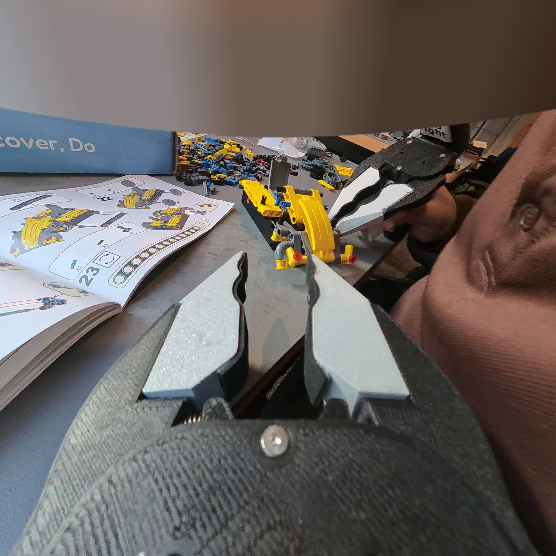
By my estimate, the spot at pixel (223, 322) is 8 centimeters from the camera.
The depth at the spot at pixel (390, 445) is 5 centimeters.
In this image, the depth of the spot at pixel (5, 192) is roughly 19 centimeters.
